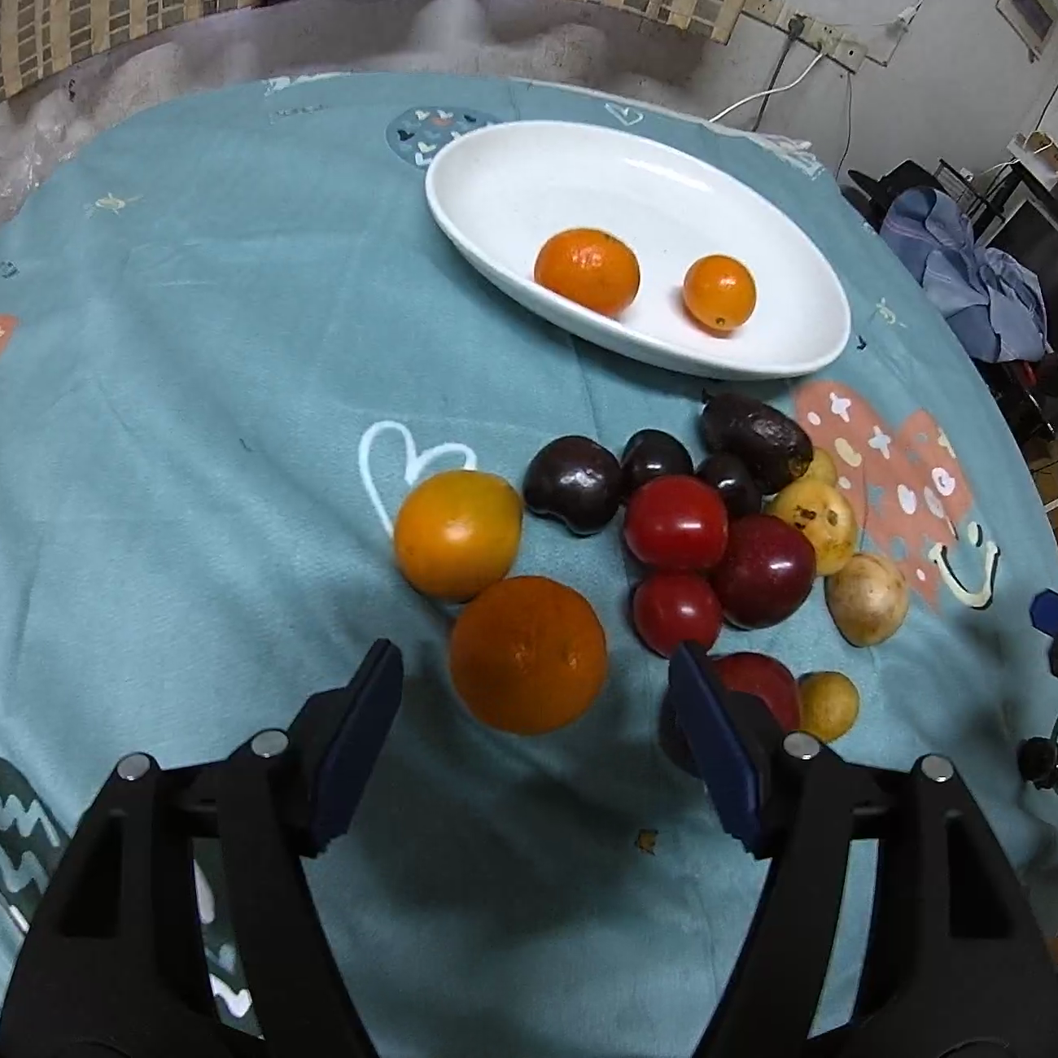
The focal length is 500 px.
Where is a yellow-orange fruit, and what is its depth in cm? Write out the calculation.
Position in the image: (456, 534)
Opposite edges: (443, 602), (469, 469)
Size in pixels = sqrt((469 - 443)^2 + (602 - 469)^2) = 136 px
True size ≈ 3.9 cm
Depth = focal length * true size / size in pixels = 500 * 3.9 / 136 = 14.3 cm
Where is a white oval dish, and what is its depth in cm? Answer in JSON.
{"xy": [500, 163], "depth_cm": 25.7}
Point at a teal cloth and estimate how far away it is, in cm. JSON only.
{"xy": [168, 406], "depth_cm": 15.5}
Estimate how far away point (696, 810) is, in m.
0.136
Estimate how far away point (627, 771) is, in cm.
13.8
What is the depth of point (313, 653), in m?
0.136
